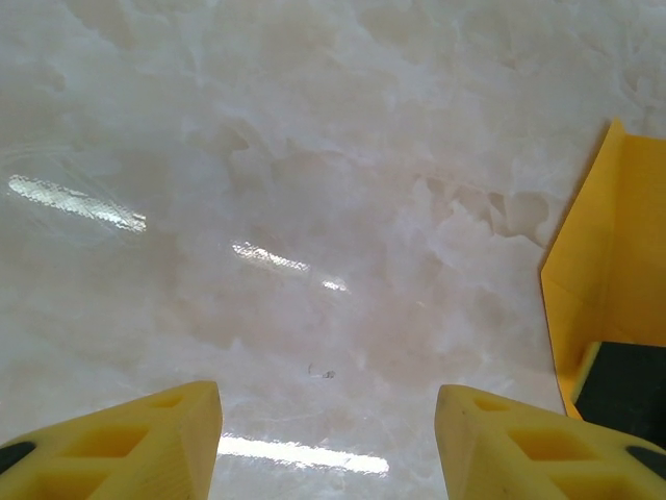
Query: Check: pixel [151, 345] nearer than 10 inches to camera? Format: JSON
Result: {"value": true}
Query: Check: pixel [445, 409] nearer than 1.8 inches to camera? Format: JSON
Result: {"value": false}
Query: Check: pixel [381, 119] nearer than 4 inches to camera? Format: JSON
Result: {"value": false}
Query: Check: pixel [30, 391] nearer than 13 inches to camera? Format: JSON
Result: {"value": true}
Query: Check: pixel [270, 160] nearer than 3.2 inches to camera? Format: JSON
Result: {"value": false}
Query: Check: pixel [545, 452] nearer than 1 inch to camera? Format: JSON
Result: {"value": false}
